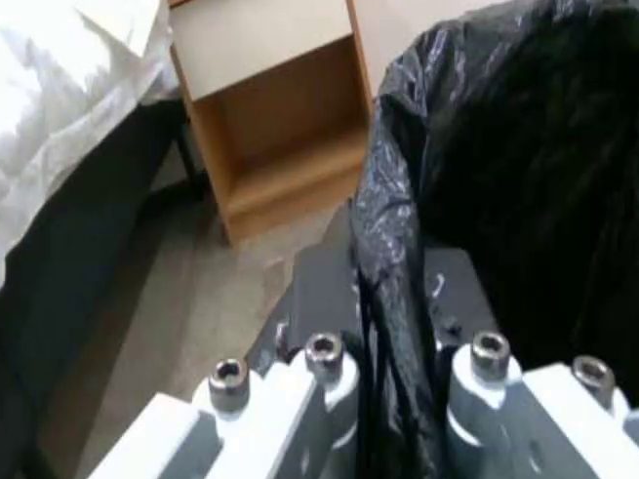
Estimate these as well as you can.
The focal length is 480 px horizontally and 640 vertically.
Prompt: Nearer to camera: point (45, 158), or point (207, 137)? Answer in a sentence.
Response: Comparing how far point (45, 158) and point (207, 137) are from the camera, the nearer is point (45, 158).

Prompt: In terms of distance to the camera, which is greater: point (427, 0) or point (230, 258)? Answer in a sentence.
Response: In terms of distance to the camera, between point (427, 0) and point (230, 258) the larger belongs to point (427, 0).

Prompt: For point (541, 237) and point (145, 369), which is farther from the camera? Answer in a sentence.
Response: Depth comparison of point (541, 237) and point (145, 369): the farther is point (145, 369).

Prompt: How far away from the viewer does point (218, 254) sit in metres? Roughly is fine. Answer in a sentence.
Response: The picture puts point (218, 254) at a depth of 1.17 metres.

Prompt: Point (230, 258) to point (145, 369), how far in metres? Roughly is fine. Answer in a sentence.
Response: The estimated distance from point (145, 369) to point (230, 258) is 0.29 metres.

